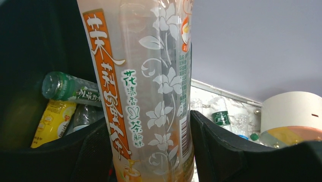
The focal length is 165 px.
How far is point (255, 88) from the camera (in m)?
0.770
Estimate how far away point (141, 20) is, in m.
0.070
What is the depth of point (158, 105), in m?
0.087
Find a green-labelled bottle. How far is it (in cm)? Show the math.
Pixel: (68, 89)
Edges: (71, 102), (74, 76)
Size in pixels = sqrt((74 - 71)^2 + (102 - 76)^2) = 26 px
Actual size ≈ 5.9 cm
Depth = focal length * actual size / size in pixels = 165 * 5.9 / 26 = 37.4 cm
